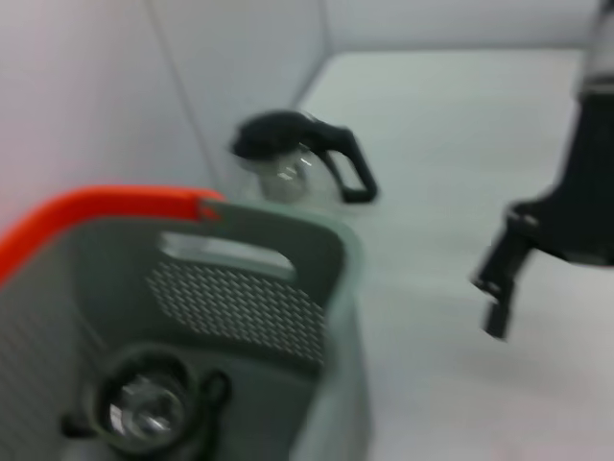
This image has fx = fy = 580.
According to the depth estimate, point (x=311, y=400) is 47.4 cm from the camera.
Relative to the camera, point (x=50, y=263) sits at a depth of 42.9 cm.
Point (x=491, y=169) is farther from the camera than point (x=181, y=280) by 17.7 cm.
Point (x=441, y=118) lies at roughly 73.0 cm from the camera.
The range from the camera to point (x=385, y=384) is 47.8 cm.
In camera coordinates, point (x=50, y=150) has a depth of 43.5 cm.
